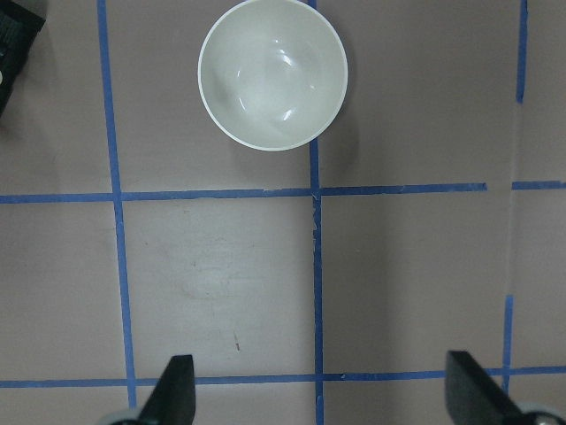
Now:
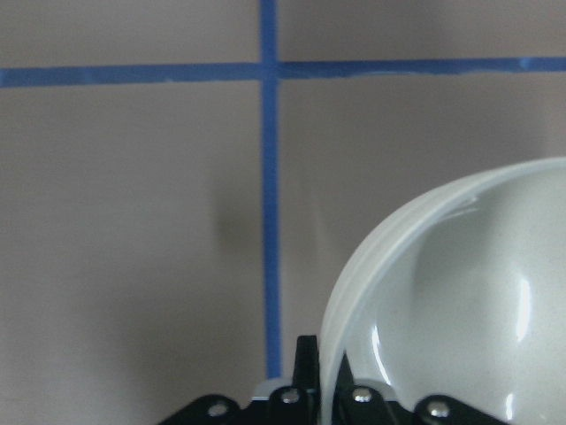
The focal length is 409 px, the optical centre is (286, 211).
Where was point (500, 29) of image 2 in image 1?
out of view
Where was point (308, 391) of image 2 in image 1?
on the gripper
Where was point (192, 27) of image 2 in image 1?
out of view
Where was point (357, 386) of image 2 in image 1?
on the gripper
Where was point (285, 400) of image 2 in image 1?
on the gripper
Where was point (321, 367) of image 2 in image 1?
on the gripper
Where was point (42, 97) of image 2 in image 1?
out of view
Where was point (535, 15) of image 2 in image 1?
out of view
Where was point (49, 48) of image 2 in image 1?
out of view
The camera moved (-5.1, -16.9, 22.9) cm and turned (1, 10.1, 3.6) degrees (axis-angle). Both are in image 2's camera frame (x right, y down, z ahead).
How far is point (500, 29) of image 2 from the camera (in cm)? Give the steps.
Same point in image 1: out of view, so can't triangulate
Depth by eye ≈ 25.9 cm
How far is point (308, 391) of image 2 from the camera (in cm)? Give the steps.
Same point in image 1: it moves with the camera, so can't triangulate
Depth by eye ≈ 11.5 cm
